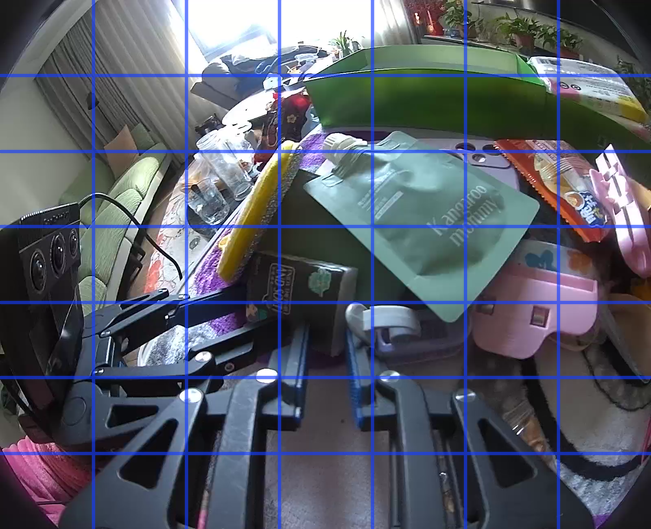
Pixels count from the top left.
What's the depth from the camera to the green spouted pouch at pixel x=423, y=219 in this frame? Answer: 112 millimeters
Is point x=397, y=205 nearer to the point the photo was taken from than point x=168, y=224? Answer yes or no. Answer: yes
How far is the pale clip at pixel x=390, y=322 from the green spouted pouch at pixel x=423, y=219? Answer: 51 millimeters
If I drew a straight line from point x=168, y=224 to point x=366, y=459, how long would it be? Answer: 1786 millimeters
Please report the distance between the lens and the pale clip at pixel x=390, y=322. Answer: 97 millimeters
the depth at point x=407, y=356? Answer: 106 millimeters
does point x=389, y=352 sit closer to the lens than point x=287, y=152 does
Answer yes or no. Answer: yes
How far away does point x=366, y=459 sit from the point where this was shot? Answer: 95 millimeters
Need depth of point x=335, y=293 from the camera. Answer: 115 millimeters
